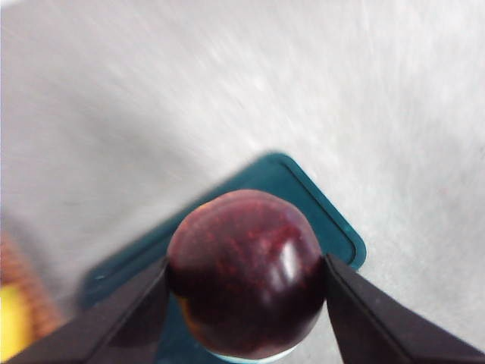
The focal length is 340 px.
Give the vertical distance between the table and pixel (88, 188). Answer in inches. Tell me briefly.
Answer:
It's 0.0 in up.
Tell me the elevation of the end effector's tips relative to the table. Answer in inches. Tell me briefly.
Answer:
The tips are 9.4 in up.
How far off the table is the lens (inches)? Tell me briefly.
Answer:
The camera is at 14.3 in.
